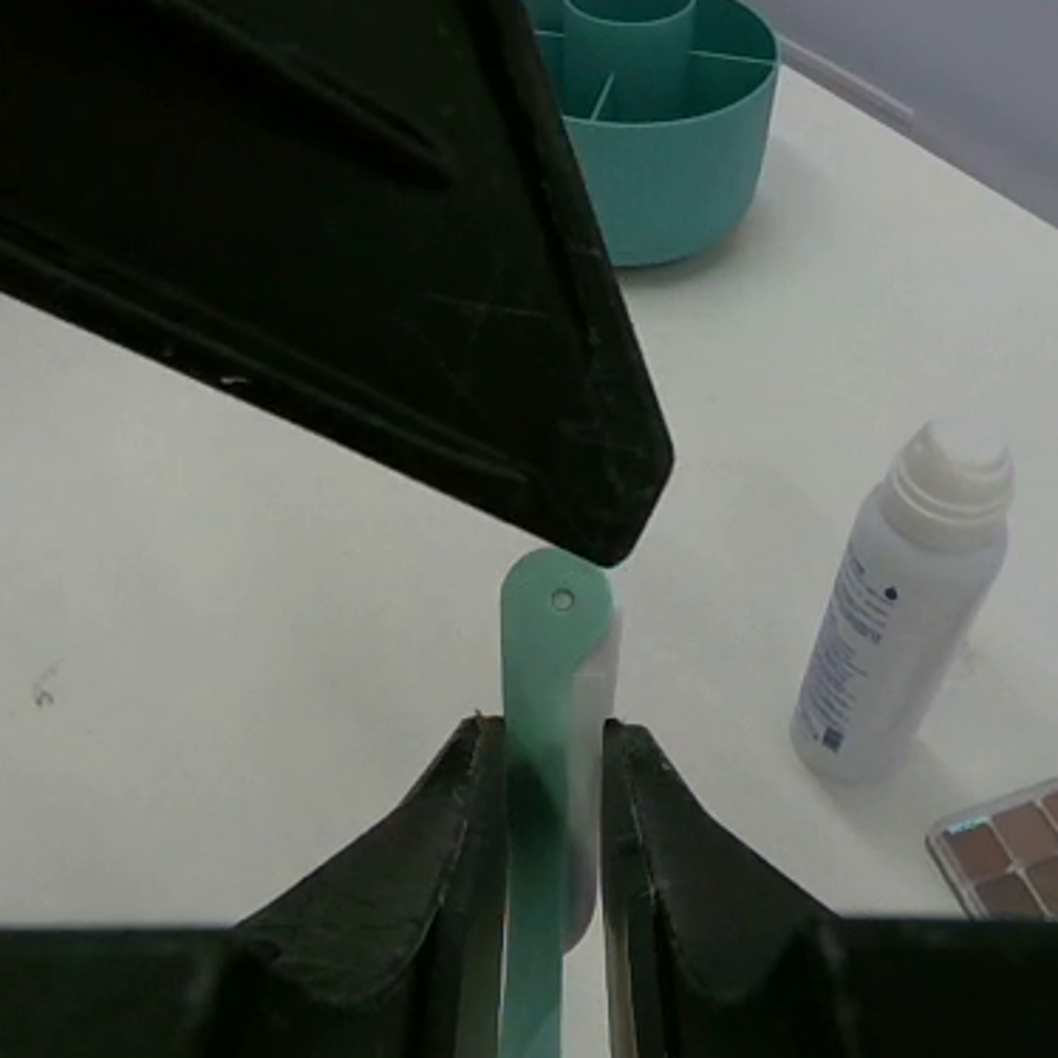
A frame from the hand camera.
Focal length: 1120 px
1. If a scanner moves across this frame left to right, which of the flat teal stick near (555, 626) or the white bottle near (903, 609) gets scanned earlier?
the flat teal stick
2. Does moving the white bottle near (903, 609) a short way to the right in the image take it farther from the flat teal stick near (555, 626)?
yes
3. For the white bottle near (903, 609) and the flat teal stick near (555, 626) to be equally far from the camera by moving only the white bottle near (903, 609), should the white bottle near (903, 609) go toward the camera or away from the camera?
toward the camera
